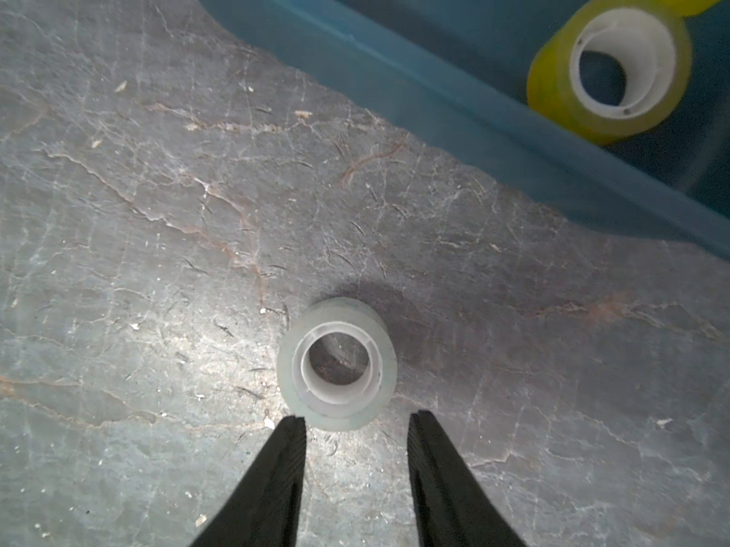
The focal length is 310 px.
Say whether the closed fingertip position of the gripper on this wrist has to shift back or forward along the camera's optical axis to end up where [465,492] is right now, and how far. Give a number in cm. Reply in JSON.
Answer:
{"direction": "back", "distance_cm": 3.1}

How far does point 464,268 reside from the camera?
13.5 cm

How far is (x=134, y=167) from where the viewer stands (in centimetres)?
12.9

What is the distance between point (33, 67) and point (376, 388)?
0.192 m

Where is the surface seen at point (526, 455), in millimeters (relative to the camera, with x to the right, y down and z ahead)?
(73, 77, 142)

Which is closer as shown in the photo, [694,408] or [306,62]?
[306,62]

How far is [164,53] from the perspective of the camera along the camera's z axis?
125mm

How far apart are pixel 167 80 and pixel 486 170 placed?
0.140 metres

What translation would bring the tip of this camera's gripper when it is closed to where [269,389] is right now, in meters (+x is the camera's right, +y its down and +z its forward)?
(-0.041, 0.000, 0.042)

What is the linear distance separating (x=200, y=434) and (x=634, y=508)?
20.1cm

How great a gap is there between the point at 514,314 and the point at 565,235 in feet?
0.125

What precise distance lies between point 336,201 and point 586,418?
0.469 ft

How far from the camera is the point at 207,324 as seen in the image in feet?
0.444

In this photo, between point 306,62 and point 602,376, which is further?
point 602,376

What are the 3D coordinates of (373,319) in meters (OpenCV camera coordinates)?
(0.003, 0.017, 0.123)

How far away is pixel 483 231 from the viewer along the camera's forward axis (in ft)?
0.438

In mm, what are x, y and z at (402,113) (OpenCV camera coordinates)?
(15, -59, 120)

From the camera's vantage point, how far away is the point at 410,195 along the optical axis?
0.132 metres

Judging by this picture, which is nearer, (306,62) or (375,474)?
(306,62)

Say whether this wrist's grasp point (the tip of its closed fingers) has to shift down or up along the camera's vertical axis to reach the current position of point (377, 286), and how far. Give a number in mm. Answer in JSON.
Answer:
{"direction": "up", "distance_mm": 44}

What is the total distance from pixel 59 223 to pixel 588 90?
0.231 m

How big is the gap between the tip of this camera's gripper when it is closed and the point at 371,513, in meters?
0.073

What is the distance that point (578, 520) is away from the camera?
0.145 m

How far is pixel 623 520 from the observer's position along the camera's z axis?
0.146 metres

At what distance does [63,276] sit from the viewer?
0.133m
